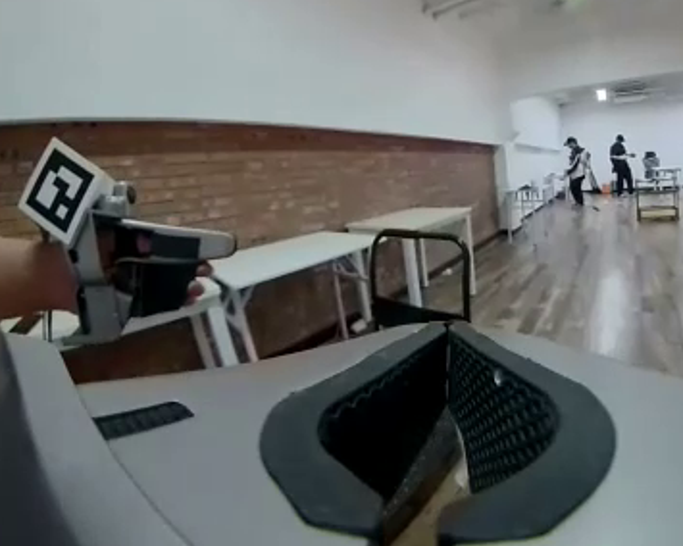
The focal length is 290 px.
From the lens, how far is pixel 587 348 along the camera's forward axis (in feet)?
4.208

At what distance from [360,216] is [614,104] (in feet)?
18.022

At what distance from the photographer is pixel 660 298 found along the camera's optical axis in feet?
4.266

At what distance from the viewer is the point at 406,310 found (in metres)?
1.239

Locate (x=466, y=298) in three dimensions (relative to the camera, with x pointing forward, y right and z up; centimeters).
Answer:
(100.1, 43.4, -10.9)

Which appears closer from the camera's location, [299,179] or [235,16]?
[235,16]

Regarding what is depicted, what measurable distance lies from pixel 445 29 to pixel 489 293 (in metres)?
2.790

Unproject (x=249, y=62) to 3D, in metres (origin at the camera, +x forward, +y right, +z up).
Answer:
(1.346, -0.572, 1.056)

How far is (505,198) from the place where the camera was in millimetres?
3625

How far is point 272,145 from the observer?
1.685 m

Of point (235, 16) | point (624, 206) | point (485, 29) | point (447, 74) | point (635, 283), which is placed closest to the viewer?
point (235, 16)

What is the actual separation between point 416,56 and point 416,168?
105.7 cm

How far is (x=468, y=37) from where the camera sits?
253.4 cm

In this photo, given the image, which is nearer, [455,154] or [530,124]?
[455,154]

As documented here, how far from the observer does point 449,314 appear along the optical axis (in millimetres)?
1074

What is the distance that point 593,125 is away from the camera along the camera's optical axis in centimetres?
360.8

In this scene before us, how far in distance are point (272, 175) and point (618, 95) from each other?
583.9 centimetres

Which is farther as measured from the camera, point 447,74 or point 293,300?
point 447,74

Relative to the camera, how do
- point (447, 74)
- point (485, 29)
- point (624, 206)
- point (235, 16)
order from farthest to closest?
1. point (624, 206)
2. point (485, 29)
3. point (447, 74)
4. point (235, 16)

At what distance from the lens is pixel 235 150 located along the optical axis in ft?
5.158

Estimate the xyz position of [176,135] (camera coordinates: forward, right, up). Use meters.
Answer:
(1.374, -0.872, 0.618)

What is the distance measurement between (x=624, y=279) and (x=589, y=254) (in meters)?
0.762

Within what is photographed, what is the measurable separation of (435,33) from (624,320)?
3.076 m
